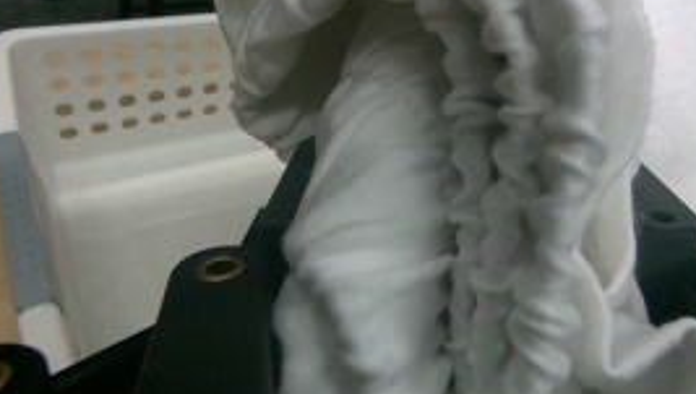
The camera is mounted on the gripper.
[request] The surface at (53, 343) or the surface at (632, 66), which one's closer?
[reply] the surface at (632, 66)
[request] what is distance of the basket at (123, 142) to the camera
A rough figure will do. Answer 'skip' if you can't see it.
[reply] 0.32 meters
